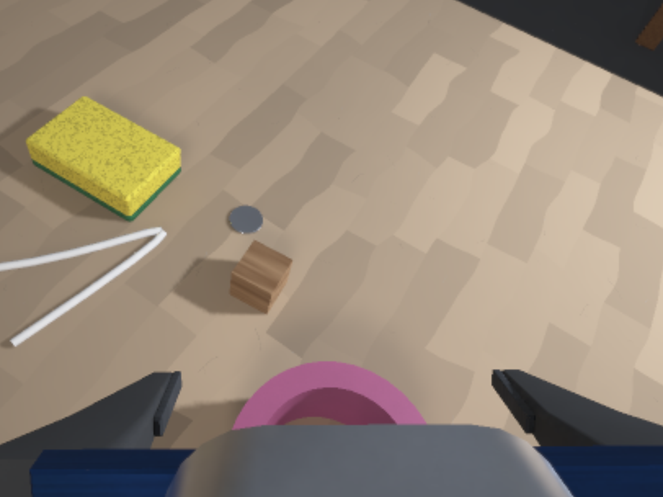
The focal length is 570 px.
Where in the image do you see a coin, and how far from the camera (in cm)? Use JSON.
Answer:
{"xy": [245, 219], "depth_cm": 39.5}

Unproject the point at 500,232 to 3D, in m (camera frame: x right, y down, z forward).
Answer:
(0.124, -0.013, 0.435)

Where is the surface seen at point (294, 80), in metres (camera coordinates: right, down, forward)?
(-0.032, -0.145, 0.485)

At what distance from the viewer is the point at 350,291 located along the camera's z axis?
0.38 metres

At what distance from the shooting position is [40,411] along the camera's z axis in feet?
1.01

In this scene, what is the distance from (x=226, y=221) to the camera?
15.51 inches

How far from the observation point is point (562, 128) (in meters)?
0.51

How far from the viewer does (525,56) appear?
0.56 m

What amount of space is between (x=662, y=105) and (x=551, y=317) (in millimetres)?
294

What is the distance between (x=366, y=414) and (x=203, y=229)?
0.16 m

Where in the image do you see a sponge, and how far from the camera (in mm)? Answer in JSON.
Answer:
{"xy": [105, 157], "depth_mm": 371}

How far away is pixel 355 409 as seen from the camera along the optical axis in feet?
1.03

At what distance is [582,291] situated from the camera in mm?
420

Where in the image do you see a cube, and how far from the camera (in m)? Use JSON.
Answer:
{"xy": [260, 277], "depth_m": 0.345}

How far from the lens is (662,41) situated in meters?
2.25
